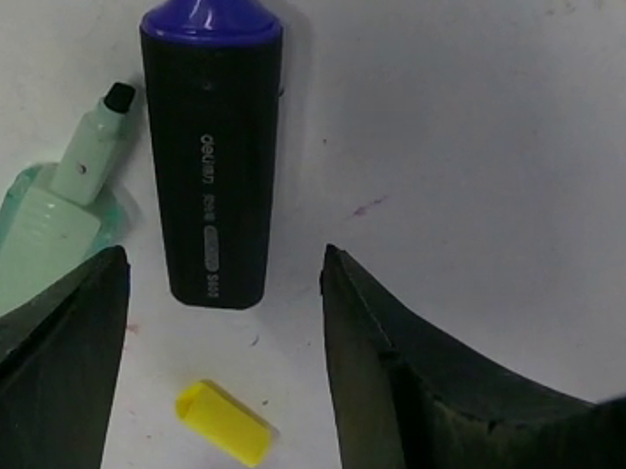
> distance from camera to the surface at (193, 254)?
16.1 centimeters.
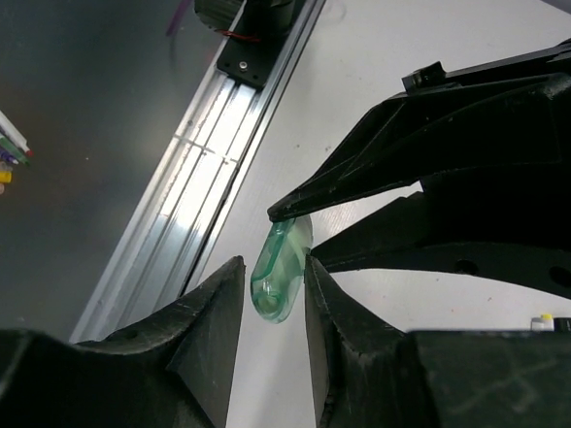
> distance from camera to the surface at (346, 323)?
8.4 centimeters.
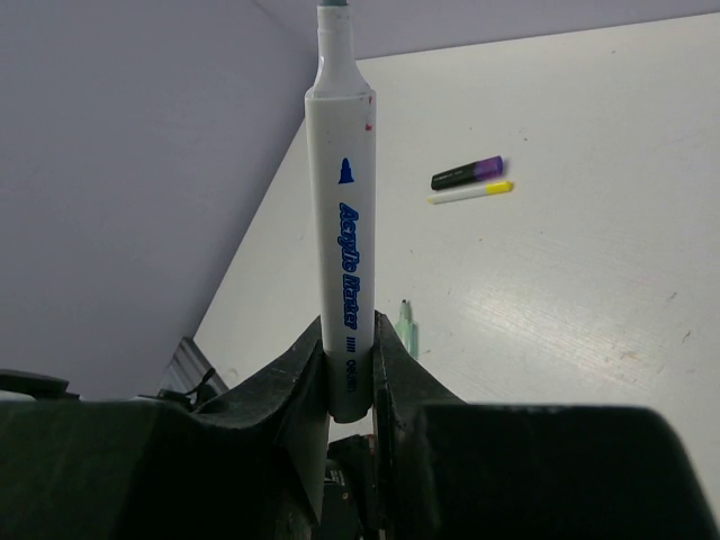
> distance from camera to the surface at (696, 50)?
44.5 centimeters.
